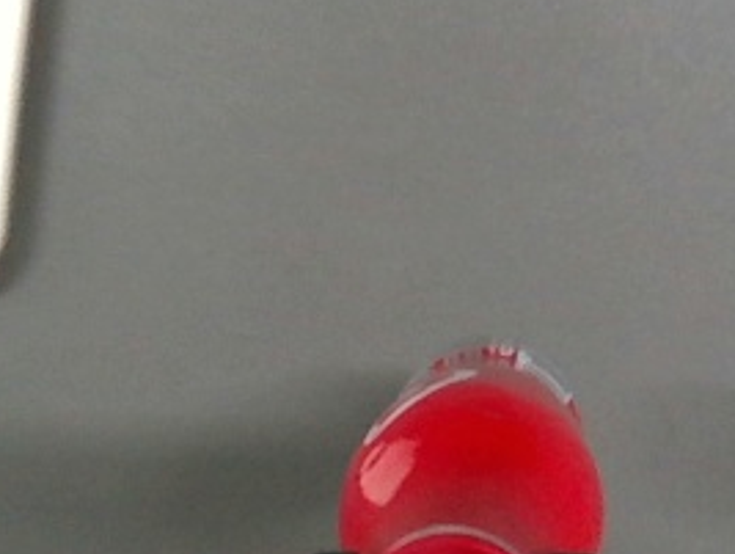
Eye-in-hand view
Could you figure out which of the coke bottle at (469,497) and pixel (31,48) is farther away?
Pixel (31,48)
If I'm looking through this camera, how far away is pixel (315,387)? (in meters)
0.445 meters
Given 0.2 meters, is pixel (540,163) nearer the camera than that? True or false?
False
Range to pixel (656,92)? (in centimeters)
41.5 centimeters
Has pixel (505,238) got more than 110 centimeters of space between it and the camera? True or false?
False
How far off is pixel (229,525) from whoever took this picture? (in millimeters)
455 millimeters
